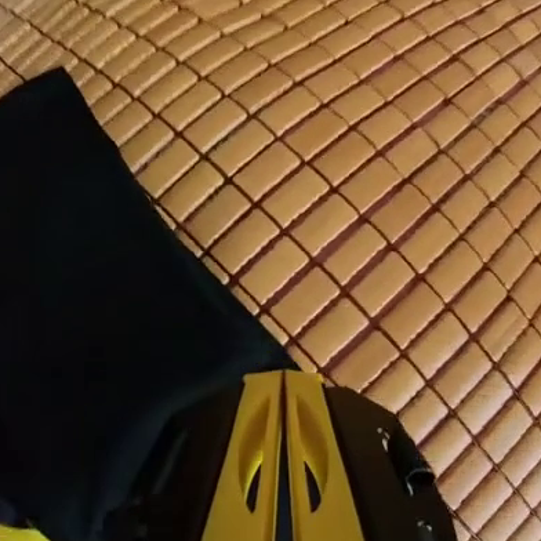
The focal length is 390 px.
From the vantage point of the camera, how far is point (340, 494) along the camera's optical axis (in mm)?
68

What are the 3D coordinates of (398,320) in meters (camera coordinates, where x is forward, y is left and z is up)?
(0.217, -0.074, -0.027)

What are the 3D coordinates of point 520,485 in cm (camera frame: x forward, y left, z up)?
(19.2, -16.5, -12.9)

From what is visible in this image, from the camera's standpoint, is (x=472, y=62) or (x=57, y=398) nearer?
(x=57, y=398)

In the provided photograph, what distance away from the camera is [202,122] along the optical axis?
0.251 metres

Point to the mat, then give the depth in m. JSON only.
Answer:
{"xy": [503, 224], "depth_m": 0.235}

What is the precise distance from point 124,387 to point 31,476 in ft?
0.288

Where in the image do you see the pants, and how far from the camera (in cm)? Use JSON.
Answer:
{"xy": [50, 293], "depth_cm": 21.5}

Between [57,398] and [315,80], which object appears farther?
[315,80]

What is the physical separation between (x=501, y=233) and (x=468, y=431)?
13.0cm

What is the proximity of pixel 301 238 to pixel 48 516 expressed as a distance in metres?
0.229

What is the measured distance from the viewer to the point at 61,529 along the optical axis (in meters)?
0.180

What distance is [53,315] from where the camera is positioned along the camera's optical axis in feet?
0.695

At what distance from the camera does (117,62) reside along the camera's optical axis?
0.271 meters

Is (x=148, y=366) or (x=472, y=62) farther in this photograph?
(x=472, y=62)

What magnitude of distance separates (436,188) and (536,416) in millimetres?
161

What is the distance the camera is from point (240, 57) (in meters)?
0.266

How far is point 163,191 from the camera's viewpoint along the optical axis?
0.241 m

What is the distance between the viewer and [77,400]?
199 mm
